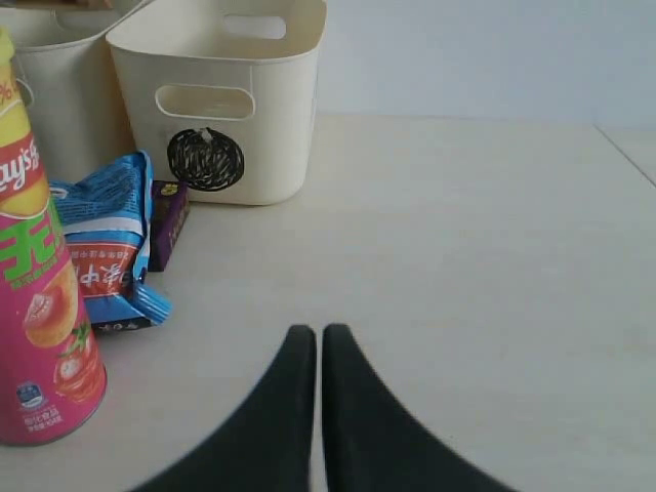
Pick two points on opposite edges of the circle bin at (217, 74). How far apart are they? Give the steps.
Physical size ≈ 15.6 cm
Opposite edges: (126, 102), (314, 102)
Size in pixels = 314 − 126 = 188 px
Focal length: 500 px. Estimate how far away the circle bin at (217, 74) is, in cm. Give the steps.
Depth = focal length × physical size ÷ size in pixels = 500 × 15.6 ÷ 188 = 41.5 cm
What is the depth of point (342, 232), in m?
0.448
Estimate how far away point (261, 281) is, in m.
0.391
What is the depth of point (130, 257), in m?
0.310
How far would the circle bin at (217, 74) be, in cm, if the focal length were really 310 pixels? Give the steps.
Depth = focal length × physical size ÷ size in pixels = 310 × 15.6 ÷ 188 = 25.7 cm
